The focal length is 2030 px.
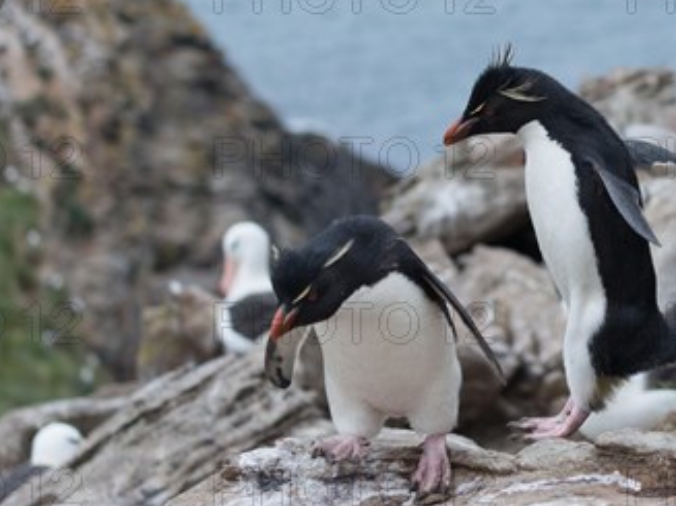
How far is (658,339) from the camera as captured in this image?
32.9 ft

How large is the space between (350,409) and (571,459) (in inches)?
52.1

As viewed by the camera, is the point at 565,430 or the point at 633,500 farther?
the point at 565,430

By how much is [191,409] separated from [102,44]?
17.3m

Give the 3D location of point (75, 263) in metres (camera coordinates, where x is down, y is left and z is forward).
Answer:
(0.13, 3.43, 26.65)

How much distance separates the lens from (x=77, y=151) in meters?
28.0

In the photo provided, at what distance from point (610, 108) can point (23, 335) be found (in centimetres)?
979

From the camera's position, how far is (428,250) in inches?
586

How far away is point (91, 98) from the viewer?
29233 mm

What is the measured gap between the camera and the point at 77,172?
27.6 m

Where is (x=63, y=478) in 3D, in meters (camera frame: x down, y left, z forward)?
(1.37, 1.67, 12.43)

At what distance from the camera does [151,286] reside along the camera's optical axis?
2695cm

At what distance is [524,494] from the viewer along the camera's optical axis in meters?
7.87

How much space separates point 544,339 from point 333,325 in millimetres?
4909

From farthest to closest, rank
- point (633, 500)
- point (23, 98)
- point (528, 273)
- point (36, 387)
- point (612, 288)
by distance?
point (23, 98)
point (36, 387)
point (528, 273)
point (612, 288)
point (633, 500)

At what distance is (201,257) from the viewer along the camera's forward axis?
2783cm

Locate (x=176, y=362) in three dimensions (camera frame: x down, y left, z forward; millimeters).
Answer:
(956, 1405, 17778)

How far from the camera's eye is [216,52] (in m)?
32.1

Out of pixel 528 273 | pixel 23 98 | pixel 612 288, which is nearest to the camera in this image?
pixel 612 288

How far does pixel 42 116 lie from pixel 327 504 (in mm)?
20267

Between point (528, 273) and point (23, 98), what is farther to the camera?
point (23, 98)

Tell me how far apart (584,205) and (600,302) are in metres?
0.52

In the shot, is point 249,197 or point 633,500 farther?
point 249,197
